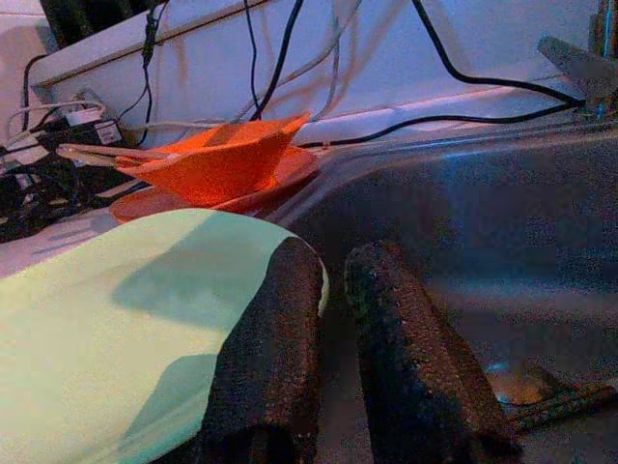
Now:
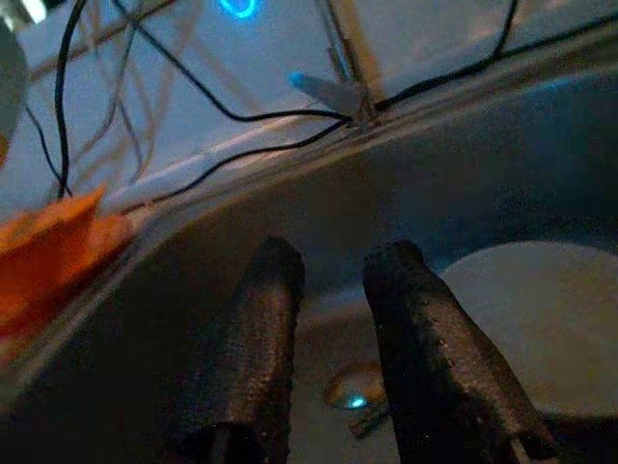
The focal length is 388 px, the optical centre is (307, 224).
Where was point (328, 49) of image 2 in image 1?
[593, 17]
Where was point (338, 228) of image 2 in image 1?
[528, 218]
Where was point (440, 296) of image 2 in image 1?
on the gripper
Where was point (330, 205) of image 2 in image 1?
[530, 191]
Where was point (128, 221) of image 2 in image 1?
[313, 156]
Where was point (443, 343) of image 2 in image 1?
on the gripper
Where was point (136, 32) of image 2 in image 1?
out of view
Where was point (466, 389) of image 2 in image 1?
on the gripper
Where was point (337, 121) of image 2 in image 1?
[563, 103]
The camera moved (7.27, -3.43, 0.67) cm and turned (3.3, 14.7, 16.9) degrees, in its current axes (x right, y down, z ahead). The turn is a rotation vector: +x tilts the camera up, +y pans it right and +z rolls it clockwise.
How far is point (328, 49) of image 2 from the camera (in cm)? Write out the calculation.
Match in image 1: (593, 17)
Lens distortion: small
Without the rotation = (593, 17) rotated by (-3.3, -14.7, -16.9) degrees = (401, 17)
Disparity in x = 401 - 328 = 73 px
Pixels from centre = 401 - 307 = 94 px
Depth = (focal length * move right - pixels from centre * move ahead) / disparity = (388 * 7.27 - 94 * 0.67) / 73 = (2820.76 - 62.98) / 73 = 2757.78 / 73 = 37.8 cm
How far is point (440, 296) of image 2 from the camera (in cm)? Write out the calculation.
Match in image 1: it moves with the camera, so can't triangulate
Depth by eye ≈ 7.3 cm
